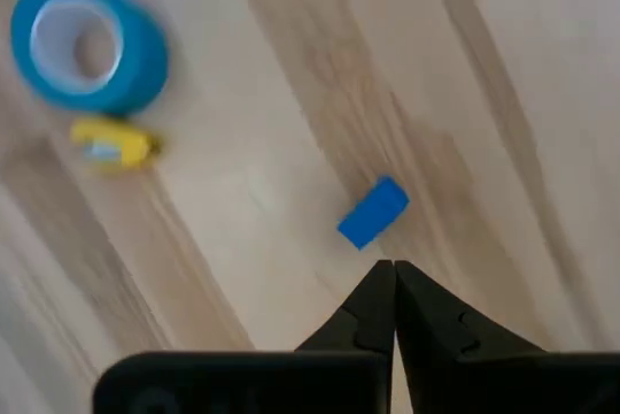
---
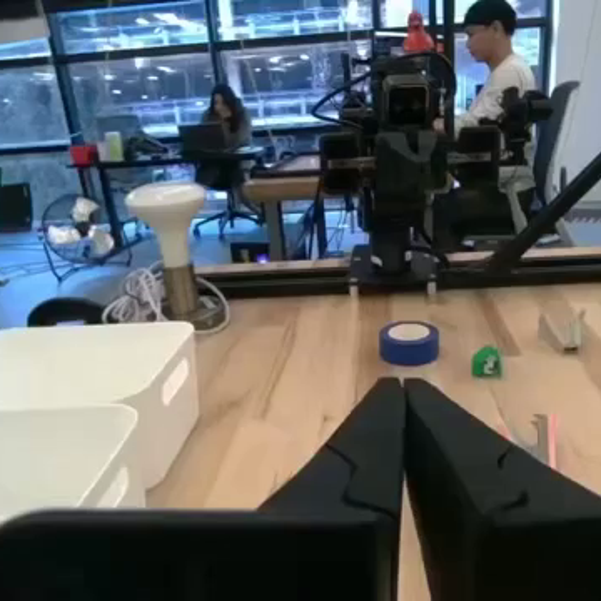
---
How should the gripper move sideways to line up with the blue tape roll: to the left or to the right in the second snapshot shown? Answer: right
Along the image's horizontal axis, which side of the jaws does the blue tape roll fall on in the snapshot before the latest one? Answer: left
